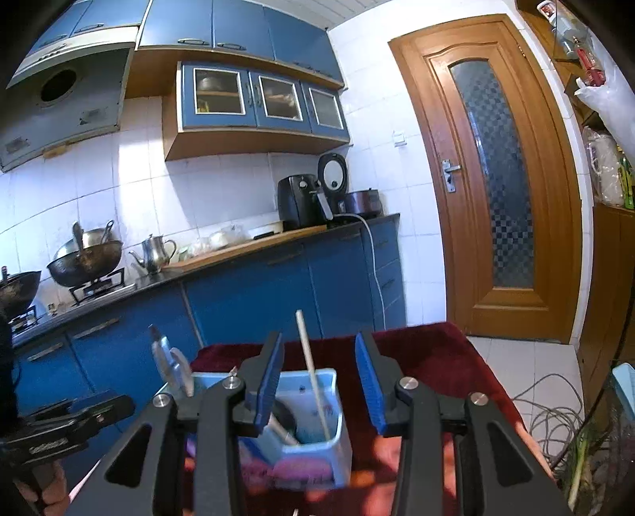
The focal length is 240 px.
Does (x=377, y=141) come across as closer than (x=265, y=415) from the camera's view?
No

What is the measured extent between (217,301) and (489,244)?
50.62 inches

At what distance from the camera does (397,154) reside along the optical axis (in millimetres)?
1269

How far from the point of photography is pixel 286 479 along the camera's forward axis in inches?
6.69

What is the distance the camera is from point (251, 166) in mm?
1268

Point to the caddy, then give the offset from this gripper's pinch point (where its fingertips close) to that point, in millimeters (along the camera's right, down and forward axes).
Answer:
(314, 449), offset (-4, 102, 29)

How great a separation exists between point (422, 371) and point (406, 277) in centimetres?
124.1

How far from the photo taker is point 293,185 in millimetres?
1122

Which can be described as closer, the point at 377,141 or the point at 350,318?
the point at 350,318

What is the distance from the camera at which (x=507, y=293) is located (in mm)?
1036

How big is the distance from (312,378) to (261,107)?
3.911 ft

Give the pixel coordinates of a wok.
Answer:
(85,262)

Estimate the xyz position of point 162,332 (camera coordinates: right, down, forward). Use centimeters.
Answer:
(-42.2, 15.3, 54.8)

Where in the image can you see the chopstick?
(312,369)

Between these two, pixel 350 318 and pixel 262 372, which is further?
pixel 350 318

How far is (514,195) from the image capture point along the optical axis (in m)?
0.88

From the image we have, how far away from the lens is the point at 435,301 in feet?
4.56

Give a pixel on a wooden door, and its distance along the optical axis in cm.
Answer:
[500, 179], 90.5 cm

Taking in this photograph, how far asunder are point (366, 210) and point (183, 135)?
1001 millimetres

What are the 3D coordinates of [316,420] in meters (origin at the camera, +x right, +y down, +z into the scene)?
(-0.002, 0.145, 0.213)

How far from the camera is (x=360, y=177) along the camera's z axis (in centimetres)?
149.3
